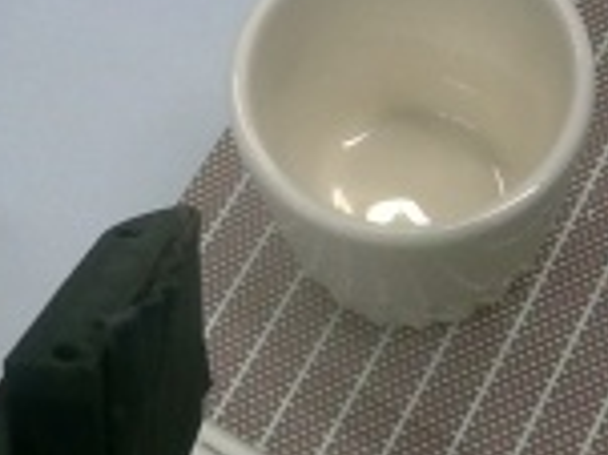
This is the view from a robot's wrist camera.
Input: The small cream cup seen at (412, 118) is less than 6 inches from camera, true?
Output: no
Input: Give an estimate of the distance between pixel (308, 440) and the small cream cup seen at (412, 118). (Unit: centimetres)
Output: 8.4 centimetres
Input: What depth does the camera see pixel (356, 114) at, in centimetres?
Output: 21.4 centimetres
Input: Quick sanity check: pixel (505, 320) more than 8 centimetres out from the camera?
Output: yes
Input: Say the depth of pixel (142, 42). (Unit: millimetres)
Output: 242 millimetres
